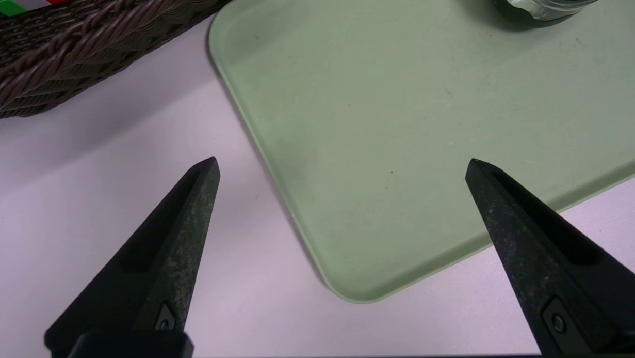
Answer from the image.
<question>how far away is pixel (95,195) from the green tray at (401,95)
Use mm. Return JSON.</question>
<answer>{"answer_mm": 274}</answer>
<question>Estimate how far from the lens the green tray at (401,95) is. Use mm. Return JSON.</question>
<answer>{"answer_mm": 273}</answer>
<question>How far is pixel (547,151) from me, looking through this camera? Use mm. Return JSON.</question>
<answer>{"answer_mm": 268}</answer>
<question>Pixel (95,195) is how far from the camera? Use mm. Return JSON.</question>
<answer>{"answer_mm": 286}</answer>
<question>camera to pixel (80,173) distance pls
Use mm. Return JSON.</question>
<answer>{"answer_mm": 286}</answer>
